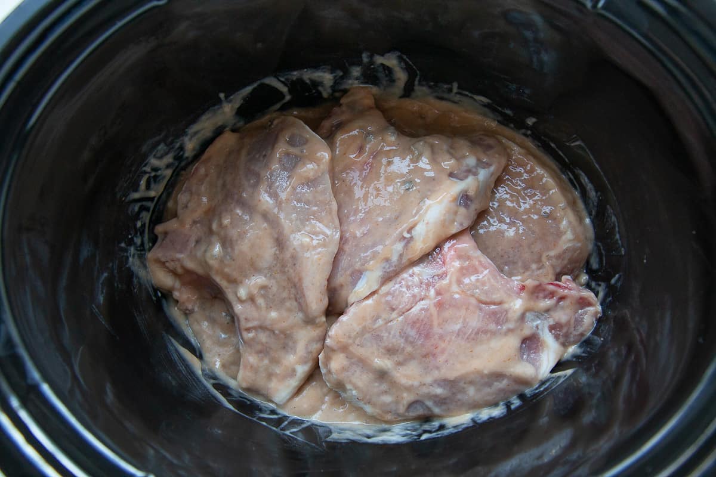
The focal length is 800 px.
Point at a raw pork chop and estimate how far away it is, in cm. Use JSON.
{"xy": [257, 248], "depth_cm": 42.0}
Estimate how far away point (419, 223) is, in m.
0.415
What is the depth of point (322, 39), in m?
0.427
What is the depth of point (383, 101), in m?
0.470
